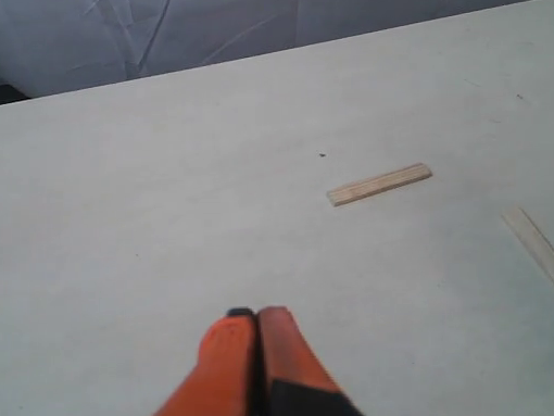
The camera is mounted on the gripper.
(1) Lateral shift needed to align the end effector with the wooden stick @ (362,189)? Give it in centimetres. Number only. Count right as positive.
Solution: +10.8
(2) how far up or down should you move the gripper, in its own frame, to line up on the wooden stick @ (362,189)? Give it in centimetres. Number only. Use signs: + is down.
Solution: +10.4
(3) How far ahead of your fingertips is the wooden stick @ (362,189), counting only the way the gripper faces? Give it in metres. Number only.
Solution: 0.411
